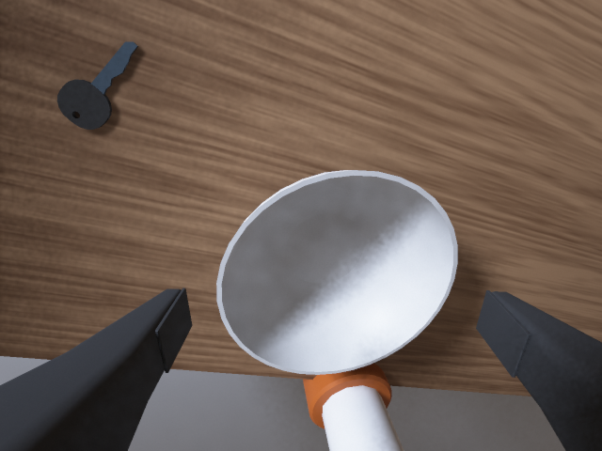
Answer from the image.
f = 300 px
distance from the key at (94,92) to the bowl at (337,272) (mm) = 205
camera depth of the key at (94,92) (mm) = 174
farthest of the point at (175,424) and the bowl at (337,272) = point at (175,424)
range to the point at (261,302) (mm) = 235
